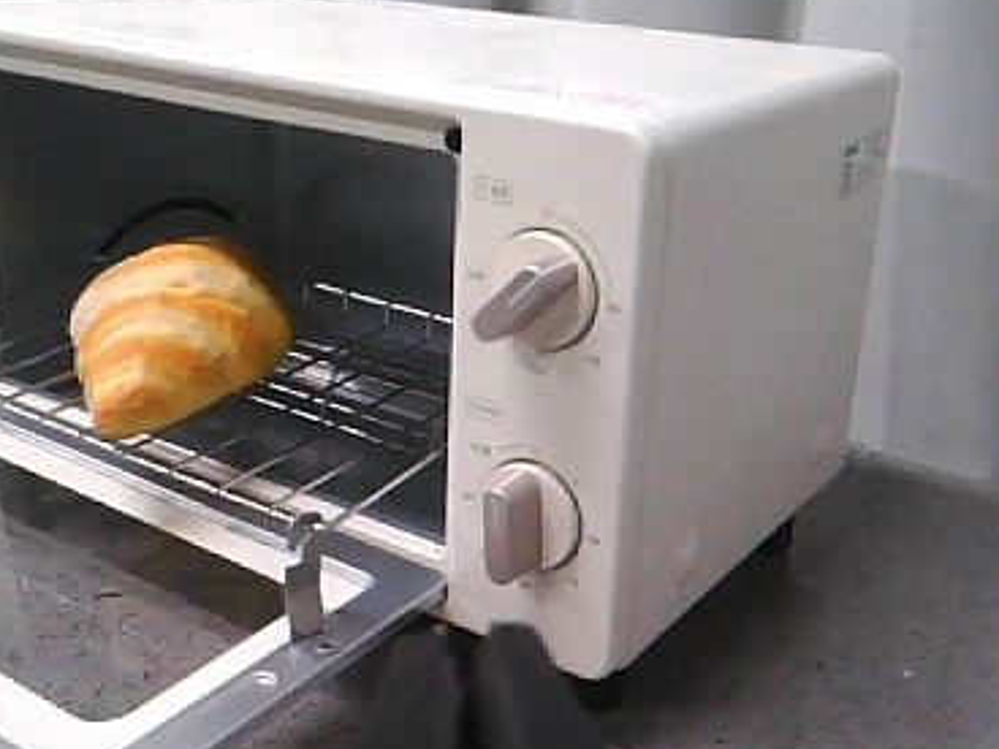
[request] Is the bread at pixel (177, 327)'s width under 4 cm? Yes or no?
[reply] no
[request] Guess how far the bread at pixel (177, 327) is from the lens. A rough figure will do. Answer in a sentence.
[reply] The camera is separated from the bread at pixel (177, 327) by 19 in.
